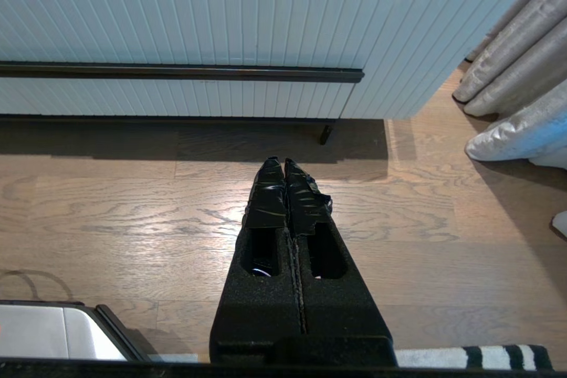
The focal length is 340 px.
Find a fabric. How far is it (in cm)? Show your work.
Location: (516, 34)
Endpoints: (501, 30), (523, 54)
Apparent size = √((523 - 501)² + (54 - 30)²) = 33 px
True size ≈ 6.5 cm
Distance from the camera = focal length · true size / apparent size = 340 · 6.5 / 33 = 67.0 cm
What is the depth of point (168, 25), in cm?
45.5
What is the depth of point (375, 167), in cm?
75.7
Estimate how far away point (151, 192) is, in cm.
74.0
